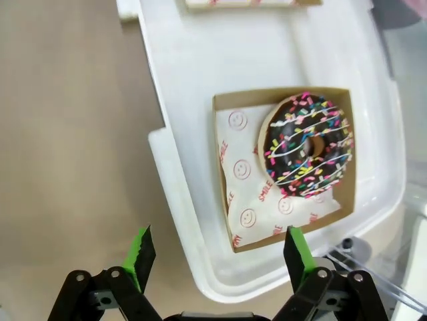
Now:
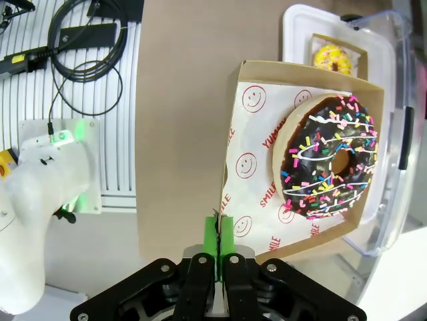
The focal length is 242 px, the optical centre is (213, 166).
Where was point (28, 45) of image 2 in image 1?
out of view
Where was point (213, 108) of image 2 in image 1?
[16, 109]
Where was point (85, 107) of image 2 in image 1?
out of view
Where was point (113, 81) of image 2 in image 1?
out of view
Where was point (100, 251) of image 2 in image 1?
hidden
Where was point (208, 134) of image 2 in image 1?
[23, 161]
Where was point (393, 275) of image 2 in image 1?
out of view
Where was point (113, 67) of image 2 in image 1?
out of view
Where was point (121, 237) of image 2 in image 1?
hidden
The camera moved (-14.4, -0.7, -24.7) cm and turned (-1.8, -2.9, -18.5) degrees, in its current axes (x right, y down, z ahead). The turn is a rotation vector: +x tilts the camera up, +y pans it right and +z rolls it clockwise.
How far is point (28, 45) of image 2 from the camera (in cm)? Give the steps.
Same point in image 1: out of view, so can't triangulate
Depth: about 43.0 cm
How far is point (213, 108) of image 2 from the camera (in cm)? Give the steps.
Same point in image 1: (16, 109)
Lens distortion: too large to triangulate
Depth: about 41.4 cm
